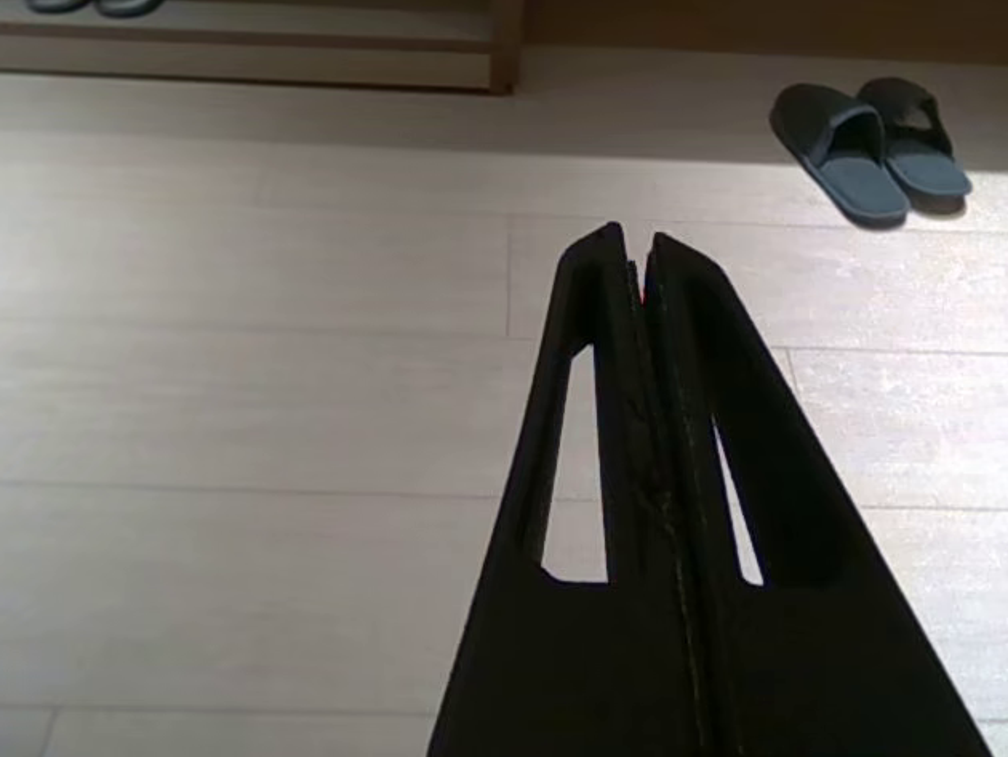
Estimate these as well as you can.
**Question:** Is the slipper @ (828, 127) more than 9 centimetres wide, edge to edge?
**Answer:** yes

